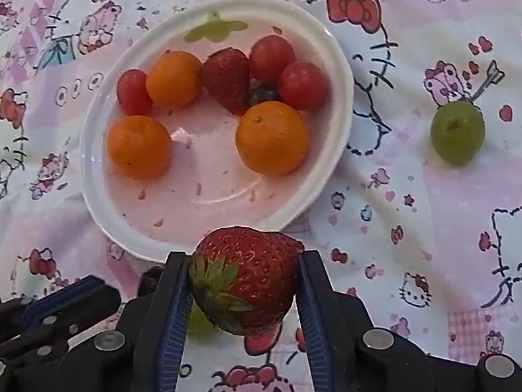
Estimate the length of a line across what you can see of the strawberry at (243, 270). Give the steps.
Actual span ≈ 3.1 cm
Endpoints: (231, 334), (252, 228)
Span in pixels = √((252 − 231)² + (334 − 228)²) = 108 px
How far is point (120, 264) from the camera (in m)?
0.26
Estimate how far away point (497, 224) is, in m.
0.17
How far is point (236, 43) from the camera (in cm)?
30.0
